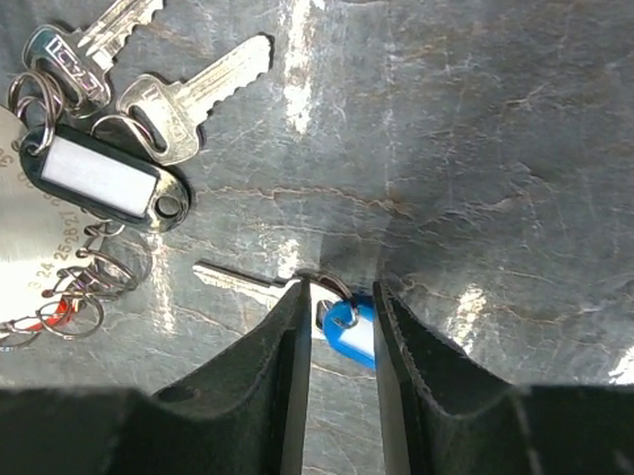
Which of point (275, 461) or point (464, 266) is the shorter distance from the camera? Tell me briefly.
Looks like point (275, 461).
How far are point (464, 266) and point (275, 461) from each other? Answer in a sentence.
That's roughly 0.075 m.
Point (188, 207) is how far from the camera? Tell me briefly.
0.158 m.
